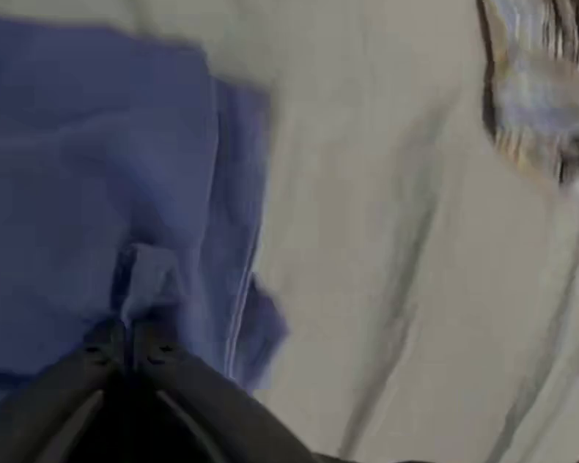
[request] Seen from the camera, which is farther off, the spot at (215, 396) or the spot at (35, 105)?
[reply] the spot at (35, 105)
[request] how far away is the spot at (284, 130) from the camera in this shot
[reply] 19.9 cm
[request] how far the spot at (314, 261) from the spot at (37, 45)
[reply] 16.0 cm
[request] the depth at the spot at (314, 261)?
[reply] 18.9 cm
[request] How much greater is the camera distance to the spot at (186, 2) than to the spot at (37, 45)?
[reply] 4.6 cm
